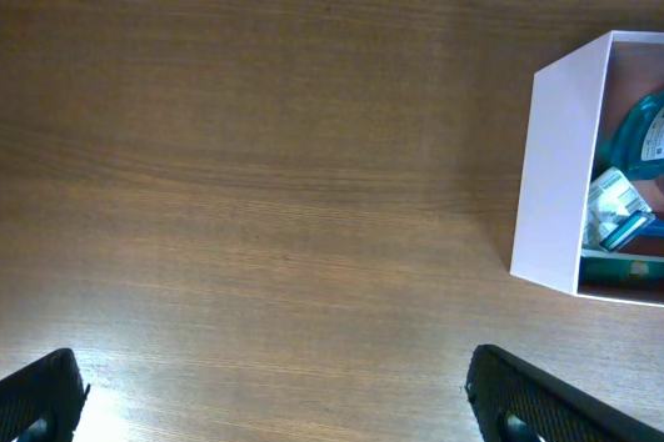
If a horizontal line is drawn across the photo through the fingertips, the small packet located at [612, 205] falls above it.
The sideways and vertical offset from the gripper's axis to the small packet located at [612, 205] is 28.7 centimetres right and 6.5 centimetres down.
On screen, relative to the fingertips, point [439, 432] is lower.
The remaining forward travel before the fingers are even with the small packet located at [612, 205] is 25.0 centimetres.
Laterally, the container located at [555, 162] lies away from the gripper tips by 22.4 centimetres right.
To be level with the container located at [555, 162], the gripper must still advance 24.7 centimetres.
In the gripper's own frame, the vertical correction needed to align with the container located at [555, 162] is 2.6 centimetres down.
